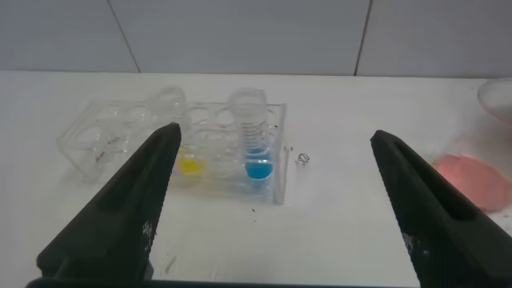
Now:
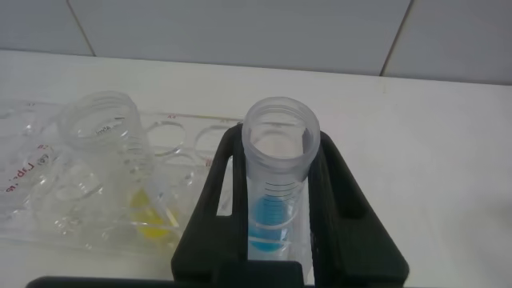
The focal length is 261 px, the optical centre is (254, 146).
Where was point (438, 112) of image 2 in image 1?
[392, 100]
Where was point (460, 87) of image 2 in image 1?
[415, 82]
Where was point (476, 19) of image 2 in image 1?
[417, 32]
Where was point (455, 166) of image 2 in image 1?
[395, 135]
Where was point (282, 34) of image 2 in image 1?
[278, 45]
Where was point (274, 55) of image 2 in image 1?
[272, 60]
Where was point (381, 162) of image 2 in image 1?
[342, 132]
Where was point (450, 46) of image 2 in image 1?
[402, 51]
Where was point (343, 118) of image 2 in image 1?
[320, 105]
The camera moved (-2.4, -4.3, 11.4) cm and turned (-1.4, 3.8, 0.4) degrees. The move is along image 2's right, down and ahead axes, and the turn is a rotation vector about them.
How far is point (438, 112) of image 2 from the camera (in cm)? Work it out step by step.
Same point in image 1: (392, 100)
Lens distortion: small
Corrected for the turn = (392, 100) rotated by (1.4, -3.8, -0.4) degrees = (371, 94)
Shift in x = 371 − 438 = -67 px
Pixels from centre = 371 − 254 = 117 px
Depth = (focal length × move right − pixels from centre × move ahead) ÷ shift = (261 × (-2.4) − 117 × 11.4) ÷ (-67) = (-626.4 − 1333.8) ÷ (-67) = -1960.2 ÷ (-67) = 29.3 cm
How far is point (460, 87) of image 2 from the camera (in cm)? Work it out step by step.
Same point in image 1: (415, 82)
Lens distortion: small
Corrected for the turn = (415, 82) rotated by (1.4, -3.8, -0.4) degrees = (392, 77)
Shift in x = 392 − 460 = -68 px
Pixels from centre = 392 − 254 = 138 px
Depth = (focal length × move right − pixels from centre × move ahead) ÷ shift = (261 × (-2.4) − 138 × 11.4) ÷ (-68) = (-626.4 − 1573.2) ÷ (-68) = -2199.6 ÷ (-68) = 32.3 cm
